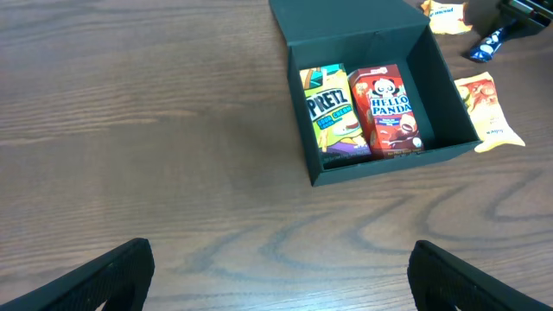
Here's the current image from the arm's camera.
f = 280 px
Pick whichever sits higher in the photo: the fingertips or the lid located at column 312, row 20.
the lid located at column 312, row 20
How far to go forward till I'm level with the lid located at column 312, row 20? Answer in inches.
about 15.1 inches
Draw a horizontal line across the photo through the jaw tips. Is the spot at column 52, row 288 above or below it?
below
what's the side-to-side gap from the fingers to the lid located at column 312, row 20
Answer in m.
0.048 meters right
